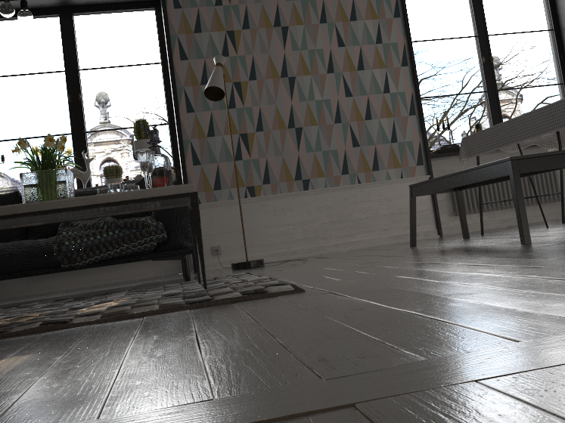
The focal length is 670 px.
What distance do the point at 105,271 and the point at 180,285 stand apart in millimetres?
2489

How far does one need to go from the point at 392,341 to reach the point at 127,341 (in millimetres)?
793

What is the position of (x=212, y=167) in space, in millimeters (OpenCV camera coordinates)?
(-631, -403, 6067)

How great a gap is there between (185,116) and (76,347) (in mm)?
4466

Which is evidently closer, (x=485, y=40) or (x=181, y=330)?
(x=181, y=330)

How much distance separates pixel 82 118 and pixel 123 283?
5.20 ft

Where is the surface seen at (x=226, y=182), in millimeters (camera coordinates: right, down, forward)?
(-507, -266, 6078)

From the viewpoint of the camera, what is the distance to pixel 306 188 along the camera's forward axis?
20.3 feet

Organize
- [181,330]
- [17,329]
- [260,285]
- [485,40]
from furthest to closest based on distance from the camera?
[485,40]
[260,285]
[17,329]
[181,330]

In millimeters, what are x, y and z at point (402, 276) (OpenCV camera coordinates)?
(455, 243, 2542)

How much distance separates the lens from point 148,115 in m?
36.6

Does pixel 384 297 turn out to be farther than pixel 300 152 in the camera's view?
No

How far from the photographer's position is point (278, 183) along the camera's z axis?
615cm

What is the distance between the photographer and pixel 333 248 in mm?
6184

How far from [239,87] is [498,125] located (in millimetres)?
2492

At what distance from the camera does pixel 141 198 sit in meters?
3.04

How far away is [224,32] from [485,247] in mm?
3538

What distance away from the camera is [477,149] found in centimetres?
501

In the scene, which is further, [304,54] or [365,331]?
[304,54]

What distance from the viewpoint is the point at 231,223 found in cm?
606

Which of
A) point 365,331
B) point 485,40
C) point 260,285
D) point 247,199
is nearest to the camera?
point 365,331

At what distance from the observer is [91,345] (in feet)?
5.77

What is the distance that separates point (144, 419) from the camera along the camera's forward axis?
2.91 feet
